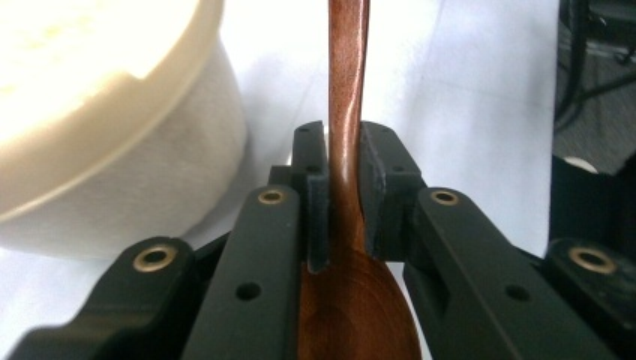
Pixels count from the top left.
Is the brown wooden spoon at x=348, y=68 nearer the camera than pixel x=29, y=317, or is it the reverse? The brown wooden spoon at x=348, y=68.
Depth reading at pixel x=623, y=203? About 32 centimeters.
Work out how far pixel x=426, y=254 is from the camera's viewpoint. About 8 centimeters.
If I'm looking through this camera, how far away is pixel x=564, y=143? About 90 centimeters.
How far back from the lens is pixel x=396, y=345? About 10 centimeters.
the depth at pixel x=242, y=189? About 25 centimeters.
